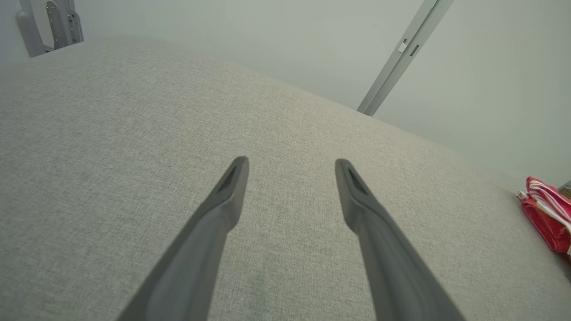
Depth estimate for the grey metal post located at x=401, y=53, please. [mm] Use a full sentence.

In this image, the depth of the grey metal post located at x=401, y=53 is roughly 627 mm.

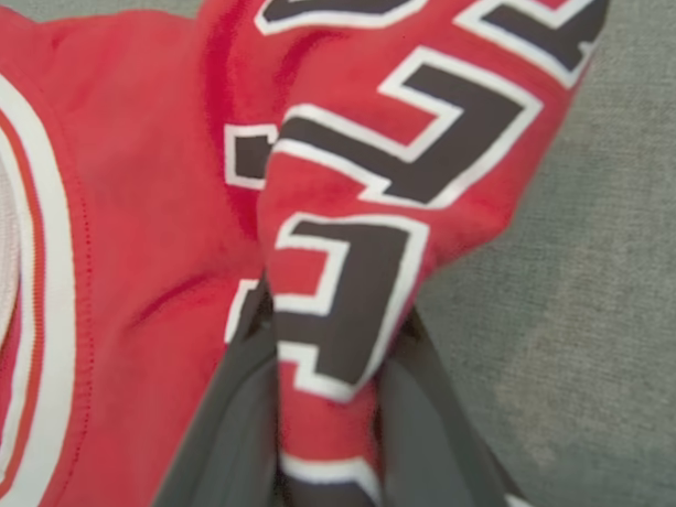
Depth estimate for the surface at x=598, y=135, please. [mm] Use a full sentence.

In this image, the depth of the surface at x=598, y=135 is roughly 138 mm.

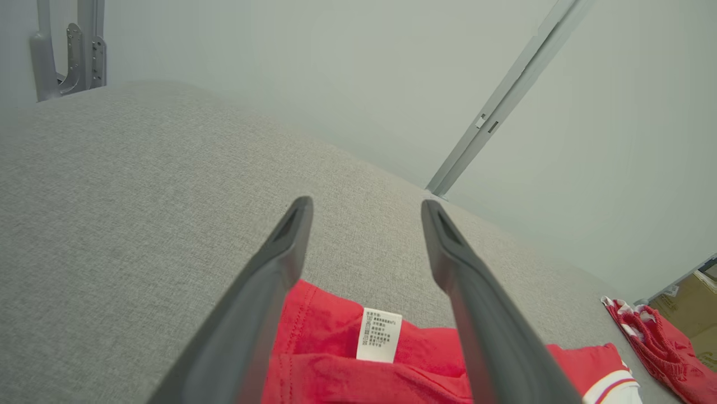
Depth estimate for the surface at x=143, y=330, please. [mm] Use a full sentence.

In this image, the depth of the surface at x=143, y=330 is roughly 154 mm.

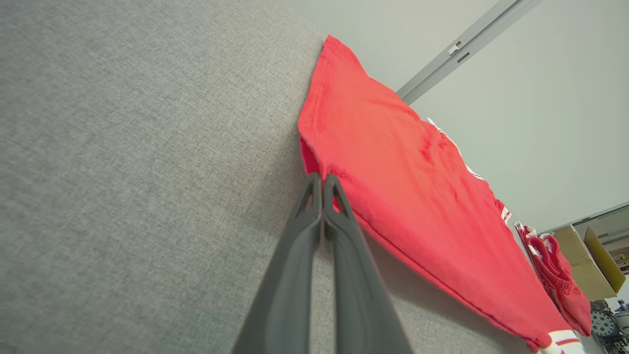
Depth estimate for the surface at x=203, y=339, please. [mm] Use a full sentence.

In this image, the depth of the surface at x=203, y=339 is roughly 99 mm.

